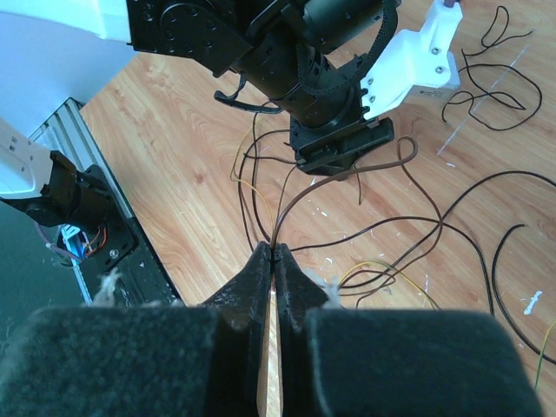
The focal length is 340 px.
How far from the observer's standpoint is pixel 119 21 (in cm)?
20.1

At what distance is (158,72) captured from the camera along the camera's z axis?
2.042 feet

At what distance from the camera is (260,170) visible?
467mm

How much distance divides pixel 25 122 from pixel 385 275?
2.473 feet

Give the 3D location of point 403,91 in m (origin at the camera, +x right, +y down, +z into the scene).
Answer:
(0.097, -0.087, 0.254)

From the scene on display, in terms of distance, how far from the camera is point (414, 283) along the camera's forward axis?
350 millimetres

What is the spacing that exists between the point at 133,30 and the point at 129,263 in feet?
1.22

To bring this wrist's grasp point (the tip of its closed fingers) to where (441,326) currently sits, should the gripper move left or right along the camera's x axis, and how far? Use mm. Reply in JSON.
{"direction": "right", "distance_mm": 23}

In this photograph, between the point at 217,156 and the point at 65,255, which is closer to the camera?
the point at 217,156

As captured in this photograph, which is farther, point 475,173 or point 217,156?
point 217,156

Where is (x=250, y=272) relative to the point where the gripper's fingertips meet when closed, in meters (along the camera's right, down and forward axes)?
(-0.001, 0.001, -0.043)

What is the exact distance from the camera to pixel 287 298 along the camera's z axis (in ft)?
0.28

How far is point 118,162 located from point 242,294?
56.4 cm

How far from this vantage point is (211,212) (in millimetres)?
473

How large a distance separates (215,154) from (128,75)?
0.30 m

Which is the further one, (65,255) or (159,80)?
(159,80)

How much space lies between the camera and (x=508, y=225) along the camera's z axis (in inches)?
13.25

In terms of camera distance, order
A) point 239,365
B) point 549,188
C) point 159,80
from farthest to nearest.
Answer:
1. point 159,80
2. point 549,188
3. point 239,365

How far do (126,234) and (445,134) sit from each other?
45.8 centimetres

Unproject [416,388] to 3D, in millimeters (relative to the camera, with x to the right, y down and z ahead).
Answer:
(13, 16, 30)

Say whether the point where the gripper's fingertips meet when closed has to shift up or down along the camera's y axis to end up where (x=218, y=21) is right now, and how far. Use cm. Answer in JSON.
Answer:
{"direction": "up", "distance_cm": 13.0}

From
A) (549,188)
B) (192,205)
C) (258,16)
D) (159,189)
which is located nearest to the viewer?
(258,16)

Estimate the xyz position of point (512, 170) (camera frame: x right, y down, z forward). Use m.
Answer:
(0.249, -0.037, 0.352)

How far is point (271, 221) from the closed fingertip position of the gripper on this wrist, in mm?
285

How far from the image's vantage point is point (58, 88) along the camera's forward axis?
0.68 metres

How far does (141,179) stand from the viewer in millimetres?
546

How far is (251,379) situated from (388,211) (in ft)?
1.17
